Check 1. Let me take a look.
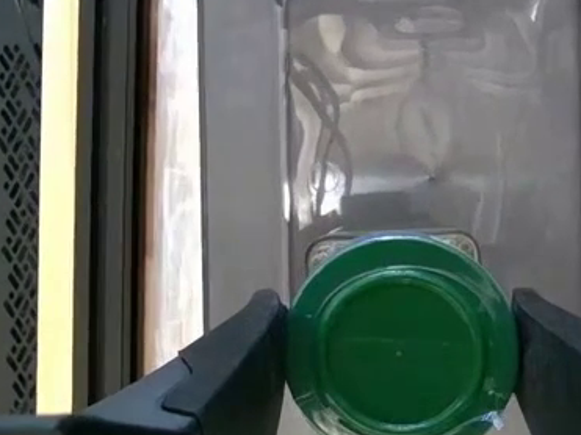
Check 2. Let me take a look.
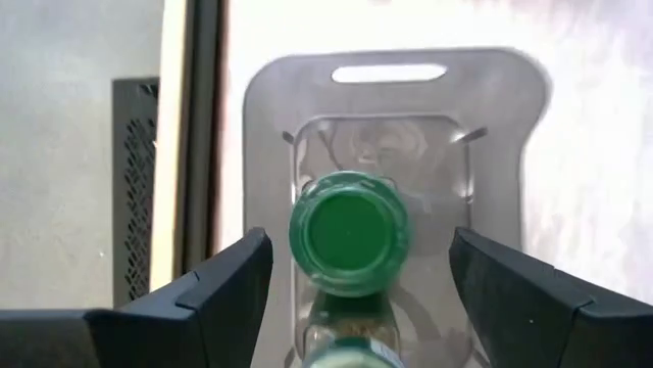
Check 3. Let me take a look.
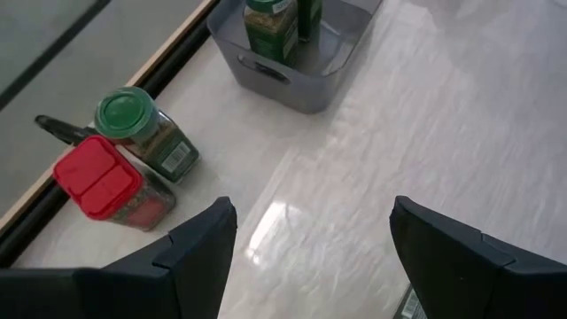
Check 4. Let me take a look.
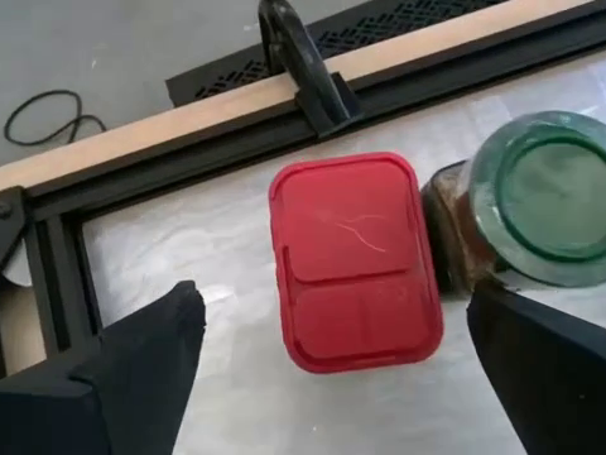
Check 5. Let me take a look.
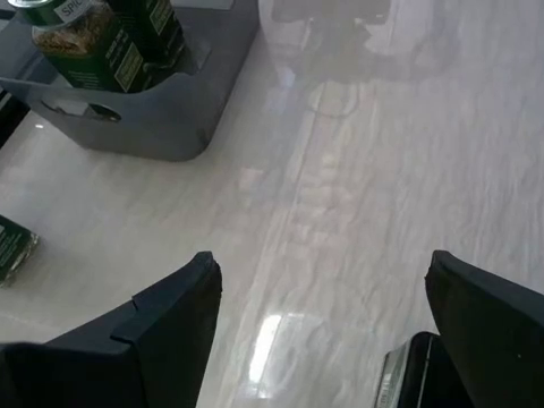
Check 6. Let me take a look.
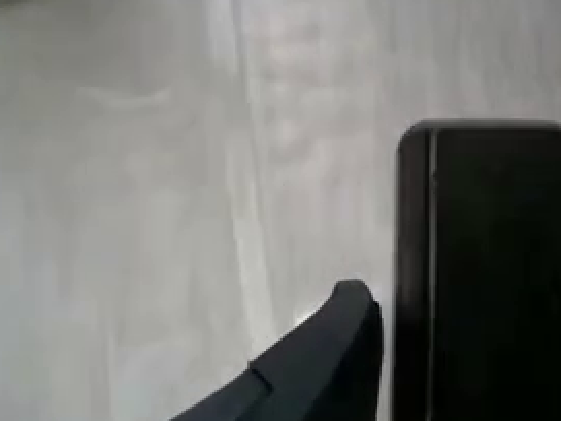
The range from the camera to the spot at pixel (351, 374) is eight centimetres.
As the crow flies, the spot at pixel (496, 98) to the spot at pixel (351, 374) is thirteen centimetres.
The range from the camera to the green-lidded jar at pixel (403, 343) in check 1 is nine centimetres.
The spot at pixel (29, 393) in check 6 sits twenty-two centimetres from the camera.
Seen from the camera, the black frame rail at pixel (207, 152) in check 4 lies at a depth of twenty-one centimetres.
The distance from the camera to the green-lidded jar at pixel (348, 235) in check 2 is twelve centimetres.
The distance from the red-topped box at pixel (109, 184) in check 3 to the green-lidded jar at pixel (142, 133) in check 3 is five centimetres.
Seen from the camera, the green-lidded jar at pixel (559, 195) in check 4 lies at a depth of ten centimetres.
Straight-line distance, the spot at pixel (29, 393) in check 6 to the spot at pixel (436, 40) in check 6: sixteen centimetres.
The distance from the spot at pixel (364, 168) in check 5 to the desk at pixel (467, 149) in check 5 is eight centimetres.
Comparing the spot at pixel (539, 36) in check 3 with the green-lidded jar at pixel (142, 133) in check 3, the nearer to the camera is the green-lidded jar at pixel (142, 133) in check 3.
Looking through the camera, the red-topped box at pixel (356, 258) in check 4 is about twelve centimetres away.
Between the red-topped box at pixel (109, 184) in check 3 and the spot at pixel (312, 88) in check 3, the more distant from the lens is the spot at pixel (312, 88) in check 3.
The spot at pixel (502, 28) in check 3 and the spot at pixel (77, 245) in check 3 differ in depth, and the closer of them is the spot at pixel (77, 245) in check 3.
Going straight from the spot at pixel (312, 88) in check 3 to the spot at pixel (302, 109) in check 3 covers five centimetres.
